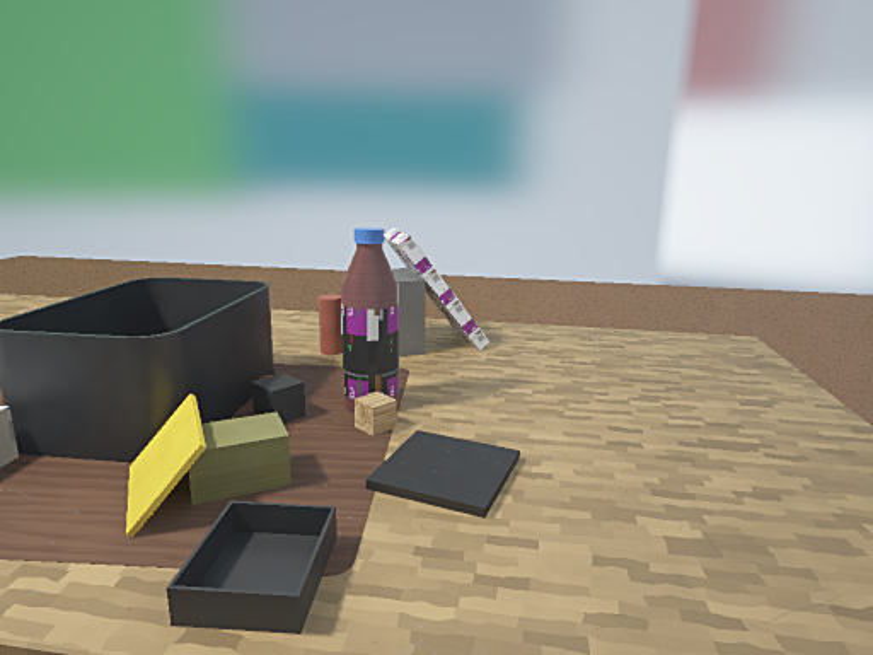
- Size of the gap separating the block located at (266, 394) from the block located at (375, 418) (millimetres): 57
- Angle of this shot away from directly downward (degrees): 75
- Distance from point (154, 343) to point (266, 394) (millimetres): 125
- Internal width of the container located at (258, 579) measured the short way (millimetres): 68
